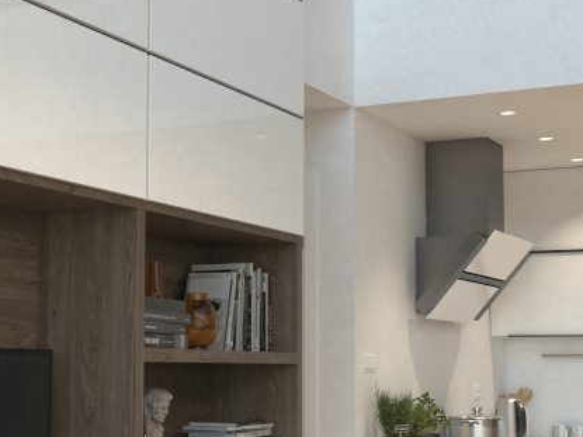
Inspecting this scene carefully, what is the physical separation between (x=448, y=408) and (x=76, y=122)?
13.2 feet

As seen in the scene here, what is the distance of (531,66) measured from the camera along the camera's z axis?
17.1 feet

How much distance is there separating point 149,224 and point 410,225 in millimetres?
2761

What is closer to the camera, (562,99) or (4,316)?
(4,316)

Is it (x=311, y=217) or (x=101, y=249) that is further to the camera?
(x=311, y=217)

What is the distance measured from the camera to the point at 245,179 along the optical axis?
372cm

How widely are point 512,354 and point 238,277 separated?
13.0 feet

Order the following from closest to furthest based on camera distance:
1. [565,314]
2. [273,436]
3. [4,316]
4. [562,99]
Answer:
[4,316]
[273,436]
[562,99]
[565,314]

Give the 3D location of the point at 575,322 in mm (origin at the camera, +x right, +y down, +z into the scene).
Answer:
(1559, 579, 7093)

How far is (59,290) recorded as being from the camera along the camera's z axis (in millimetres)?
3259

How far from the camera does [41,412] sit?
10.00 ft

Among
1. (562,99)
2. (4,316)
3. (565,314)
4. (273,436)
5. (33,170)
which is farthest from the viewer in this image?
(565,314)

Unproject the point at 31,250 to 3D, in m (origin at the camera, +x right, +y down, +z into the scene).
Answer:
(-0.69, 0.09, 3.27)

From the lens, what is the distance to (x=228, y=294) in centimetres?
384

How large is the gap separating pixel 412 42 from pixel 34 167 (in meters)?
2.96

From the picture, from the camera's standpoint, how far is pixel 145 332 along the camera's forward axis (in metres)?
3.27

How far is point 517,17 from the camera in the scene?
525 cm

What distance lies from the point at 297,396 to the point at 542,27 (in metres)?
2.04

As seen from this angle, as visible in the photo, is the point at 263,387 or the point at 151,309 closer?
the point at 151,309

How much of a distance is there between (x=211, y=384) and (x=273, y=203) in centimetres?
69

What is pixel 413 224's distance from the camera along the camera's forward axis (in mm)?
6160

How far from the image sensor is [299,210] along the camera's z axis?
4074 millimetres

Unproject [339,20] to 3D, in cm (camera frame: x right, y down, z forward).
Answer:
(20, -84, 540)
